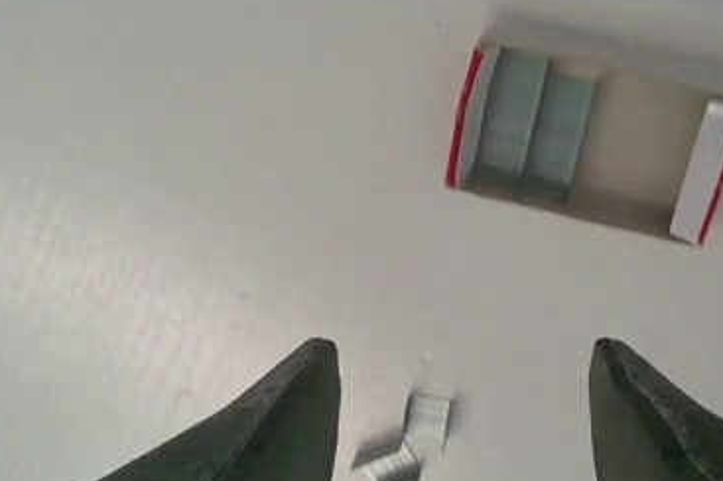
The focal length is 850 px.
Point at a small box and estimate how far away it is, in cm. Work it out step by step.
Position in the image: (595, 142)
Edge pixels: (577, 216), (612, 68)
Apparent size = √((612 - 577)² + (216 - 68)²) = 152 px
Real size ≈ 3.9 cm
Depth = focal length · real size / apparent size = 850 · 3.9 / 152 = 21.8 cm
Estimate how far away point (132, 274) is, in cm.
24.1
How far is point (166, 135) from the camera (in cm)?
22.7
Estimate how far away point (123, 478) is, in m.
0.086
